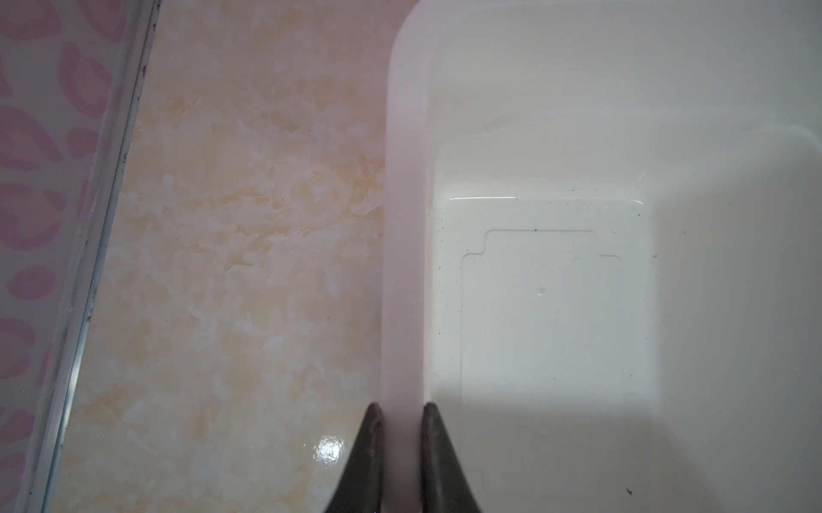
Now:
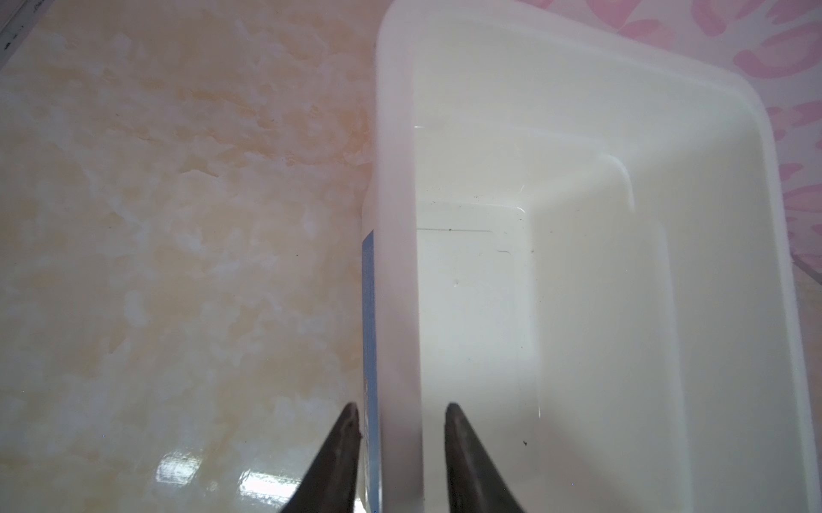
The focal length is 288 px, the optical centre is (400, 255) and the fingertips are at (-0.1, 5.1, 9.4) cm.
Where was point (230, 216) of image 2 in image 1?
[268, 296]
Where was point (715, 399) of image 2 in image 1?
out of view
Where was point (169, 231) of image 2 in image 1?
[229, 320]
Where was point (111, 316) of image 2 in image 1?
[207, 394]
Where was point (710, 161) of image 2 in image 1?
out of view
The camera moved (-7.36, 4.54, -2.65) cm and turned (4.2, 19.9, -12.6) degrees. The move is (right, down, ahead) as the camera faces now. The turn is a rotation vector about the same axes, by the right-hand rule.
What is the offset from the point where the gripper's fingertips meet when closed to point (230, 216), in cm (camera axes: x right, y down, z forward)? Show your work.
Match in image 1: (268, 296)
Lens distortion: small
Corrected for the turn = (268, 296) rotated by (-4.2, -19.9, 12.6) degrees = (104, 281)
Disparity in x = 104 - 230 = -126 px
Pixels from centre = 104 - 400 = -296 px
Depth = (focal length * move right - pixels from centre * move ahead) / disparity = (288 * (-7.36) - (-296) * (-2.65)) / (-126) = (-2119.68 - 784.4) / (-126) = -2904.08 / (-126) = 23.0 cm
Right of the camera: about -13.6 cm
Down from the camera: about -2.9 cm
From the fingertips = (right, down, depth) - fingertips = (-13.6, -2.9, 23.0) - (-0.1, 5.1, 9.4) = (-13.5, -8.0, 13.6) cm
Between the fingers? no
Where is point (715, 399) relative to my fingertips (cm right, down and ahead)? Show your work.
Match in image 1: out of view, so can't triangulate
Depth by eye: about 18.5 cm
Right of the camera: about 20.3 cm
Down from the camera: about 8.7 cm
From the fingertips = (right, down, depth) - fingertips = (20.3, 8.7, 18.5) - (-0.1, 5.1, 9.4) = (20.4, 3.6, 9.1) cm
Between the fingers? no
